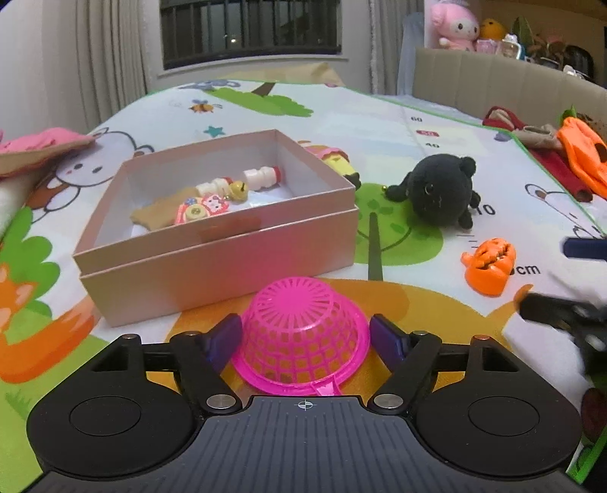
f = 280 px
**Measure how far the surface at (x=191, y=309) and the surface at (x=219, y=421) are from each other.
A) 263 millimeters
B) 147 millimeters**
B)

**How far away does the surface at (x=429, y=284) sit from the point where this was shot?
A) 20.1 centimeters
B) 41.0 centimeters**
A)

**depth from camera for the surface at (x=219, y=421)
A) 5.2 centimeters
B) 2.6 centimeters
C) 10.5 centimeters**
A)

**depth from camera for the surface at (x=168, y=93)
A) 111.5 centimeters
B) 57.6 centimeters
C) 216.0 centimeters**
B)

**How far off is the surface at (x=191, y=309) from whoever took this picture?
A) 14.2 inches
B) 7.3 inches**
B)

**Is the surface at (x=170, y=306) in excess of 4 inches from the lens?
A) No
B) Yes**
B)

